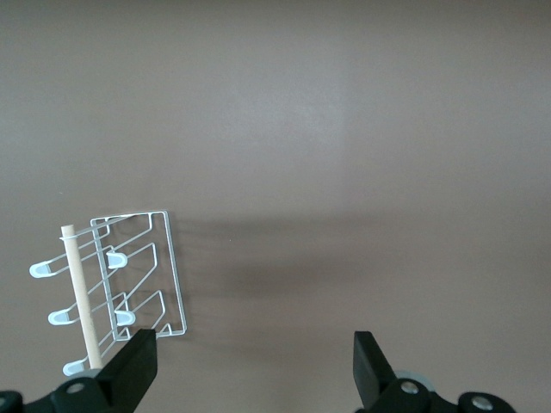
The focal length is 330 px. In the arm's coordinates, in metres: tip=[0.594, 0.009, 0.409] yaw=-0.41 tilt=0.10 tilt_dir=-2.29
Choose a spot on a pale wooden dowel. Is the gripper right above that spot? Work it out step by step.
Pale wooden dowel: at (67, 231)
Where the gripper would land: (279, 203)
Error right in the picture ≈ -0.256 m
Error up in the picture ≈ -0.003 m
Picture right, in the arm's axes = (cos(yaw), sin(yaw)) = (cos(-0.41), sin(-0.41)) = (0.917, -0.399)
Picture up, in the arm's axes = (-sin(yaw), cos(yaw)) = (0.399, 0.917)
Move = error right × picture right + error up × picture up = -0.256 × (0.917, -0.399) + (-0.003) × (0.399, 0.917) = (-0.236, 0.099) m
Goal = tip + move = (0.594, 0.009) + (-0.236, 0.099) = (0.358, 0.108) m
Distance to move = √((-0.236)² + 0.099²) = 0.256 m
Lined up (within 0.02 m)? 0.256 ≥ 0.02, so no
